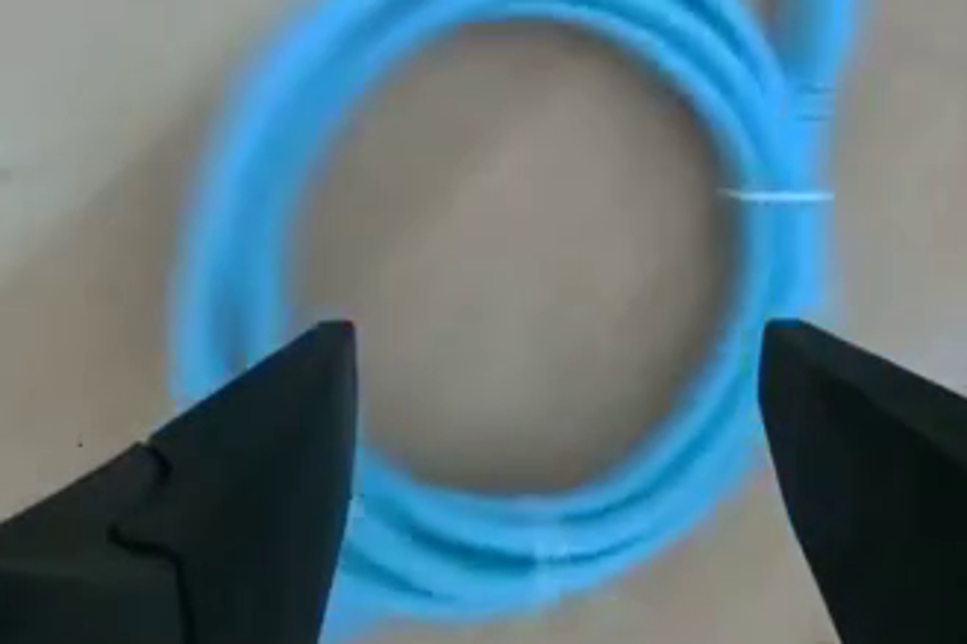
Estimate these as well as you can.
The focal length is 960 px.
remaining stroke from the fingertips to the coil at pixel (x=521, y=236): 0.083 metres
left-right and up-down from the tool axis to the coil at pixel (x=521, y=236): 0.001 metres right and 0.020 metres down
